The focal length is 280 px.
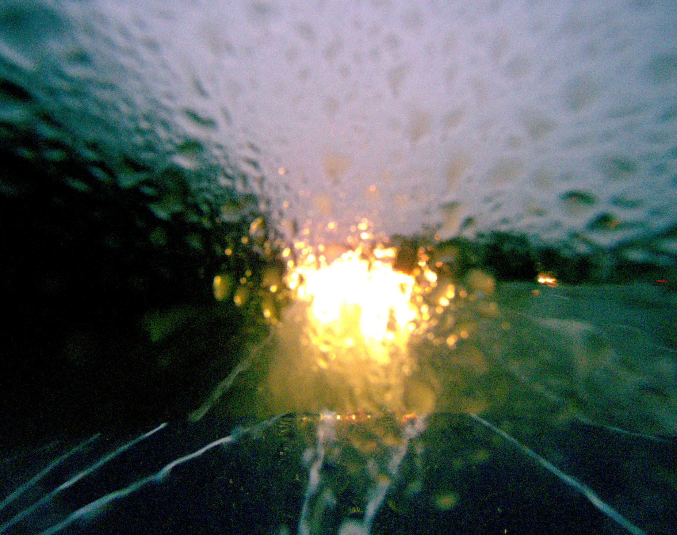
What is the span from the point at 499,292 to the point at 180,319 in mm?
11197

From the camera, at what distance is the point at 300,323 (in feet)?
27.8

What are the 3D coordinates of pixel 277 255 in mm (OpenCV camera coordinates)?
(-8915, -1656, 40066)

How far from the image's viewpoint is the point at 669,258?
51.4m

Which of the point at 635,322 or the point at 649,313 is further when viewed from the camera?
the point at 649,313

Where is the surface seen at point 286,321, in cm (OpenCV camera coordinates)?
(-176, 178, 918)

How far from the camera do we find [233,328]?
27.7 ft

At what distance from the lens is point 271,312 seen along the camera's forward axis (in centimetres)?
1126

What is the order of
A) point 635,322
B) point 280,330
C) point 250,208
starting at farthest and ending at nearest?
1. point 250,208
2. point 635,322
3. point 280,330

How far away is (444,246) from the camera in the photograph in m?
56.8

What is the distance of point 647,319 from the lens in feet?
27.6

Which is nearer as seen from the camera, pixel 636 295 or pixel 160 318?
pixel 160 318

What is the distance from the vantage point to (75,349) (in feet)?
21.6

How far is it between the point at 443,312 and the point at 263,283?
2171 centimetres

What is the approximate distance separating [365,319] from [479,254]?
4112 cm

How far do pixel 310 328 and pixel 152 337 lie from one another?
459 cm

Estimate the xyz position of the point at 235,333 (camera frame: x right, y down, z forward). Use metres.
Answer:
(-2.95, 1.86, 7.81)

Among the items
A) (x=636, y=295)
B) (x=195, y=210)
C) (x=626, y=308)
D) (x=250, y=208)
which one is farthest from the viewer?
(x=250, y=208)

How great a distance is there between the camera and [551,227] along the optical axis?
224 cm

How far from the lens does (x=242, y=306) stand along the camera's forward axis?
45.3 feet

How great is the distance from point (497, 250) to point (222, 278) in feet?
132

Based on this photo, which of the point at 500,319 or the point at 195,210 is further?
the point at 195,210

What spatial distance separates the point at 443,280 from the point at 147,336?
29.3 metres
